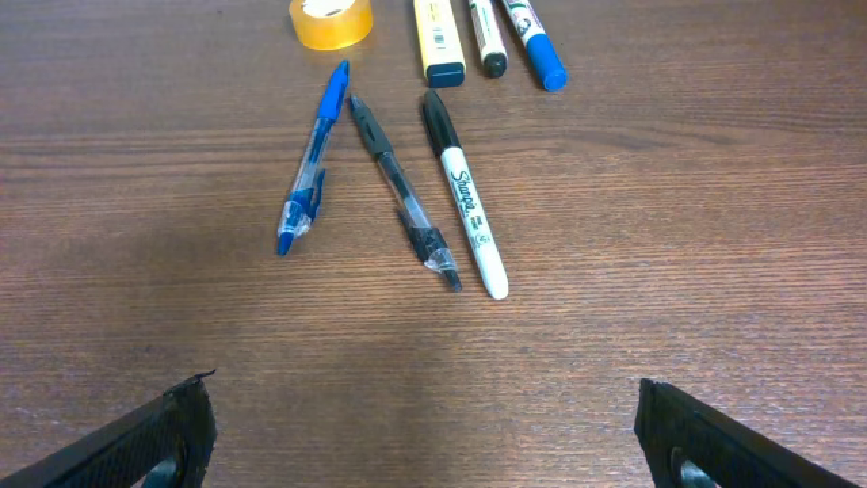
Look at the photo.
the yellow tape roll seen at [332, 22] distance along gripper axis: 0.25 m
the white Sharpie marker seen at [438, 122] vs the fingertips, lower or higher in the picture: higher
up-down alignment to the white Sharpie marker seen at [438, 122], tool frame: 0.03 m up
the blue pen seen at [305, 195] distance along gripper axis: 0.14 m
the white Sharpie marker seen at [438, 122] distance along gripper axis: 0.18 m
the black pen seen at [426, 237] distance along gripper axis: 0.12 m
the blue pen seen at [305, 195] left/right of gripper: left
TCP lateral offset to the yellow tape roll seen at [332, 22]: 0.07 m to the left
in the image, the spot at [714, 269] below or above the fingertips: above
